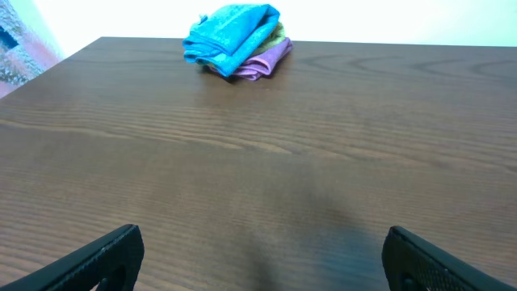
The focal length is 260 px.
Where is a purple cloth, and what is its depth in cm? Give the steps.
Position in the image: (257, 65)
Opposite edges: (260, 54), (270, 73)
Apparent span = √((270 − 260)² + (73 − 54)²) = 21 px
Real span ≈ 3.7 cm
Depth = focal length × real span ÷ apparent span = 260 × 3.7 ÷ 21 = 45.8 cm
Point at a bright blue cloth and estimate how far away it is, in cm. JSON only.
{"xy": [227, 35], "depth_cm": 39.9}
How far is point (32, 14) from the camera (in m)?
0.690
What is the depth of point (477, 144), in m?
0.322
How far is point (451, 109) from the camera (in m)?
0.374
